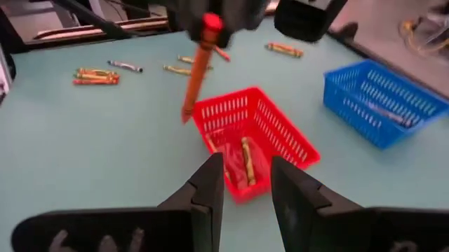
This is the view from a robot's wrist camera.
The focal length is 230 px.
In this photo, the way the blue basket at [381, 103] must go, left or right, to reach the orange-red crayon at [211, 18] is left.
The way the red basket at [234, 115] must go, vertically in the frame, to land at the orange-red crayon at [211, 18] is up.
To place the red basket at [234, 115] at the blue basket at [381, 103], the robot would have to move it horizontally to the right in the image.
